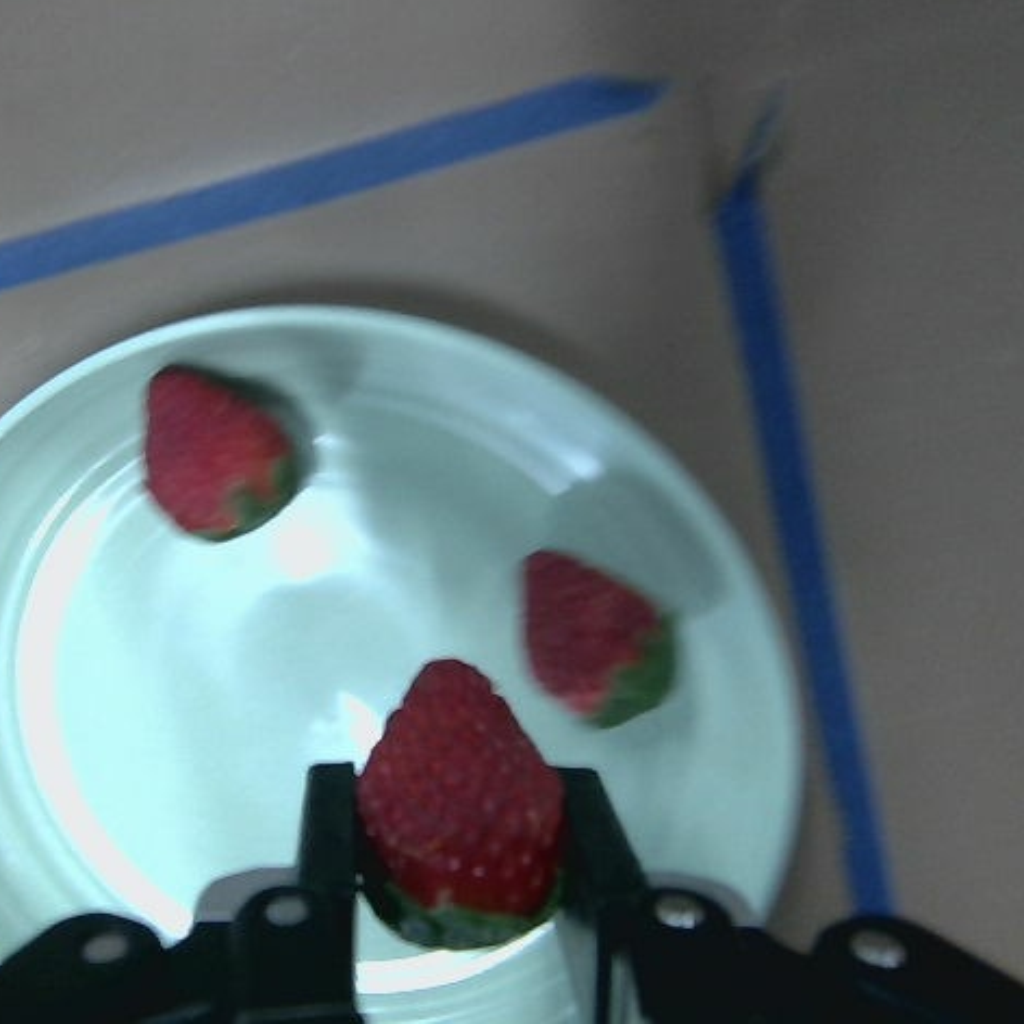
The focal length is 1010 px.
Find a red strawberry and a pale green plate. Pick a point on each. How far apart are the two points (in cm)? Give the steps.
Red strawberry: pixel (465, 810), depth ≈ 13.6 cm
Pale green plate: pixel (155, 721), depth ≈ 24.5 cm
Difference across the image ≈ 6.5 cm
Depth difference = 24.5 − 13.6 = 10.9 cm
Total distance = √(difference across the image² + depth difference²) = √(6.5² + 10.9²) = 12.7 cm
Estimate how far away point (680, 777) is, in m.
0.228
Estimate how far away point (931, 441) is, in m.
0.218
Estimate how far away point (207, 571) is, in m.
0.234
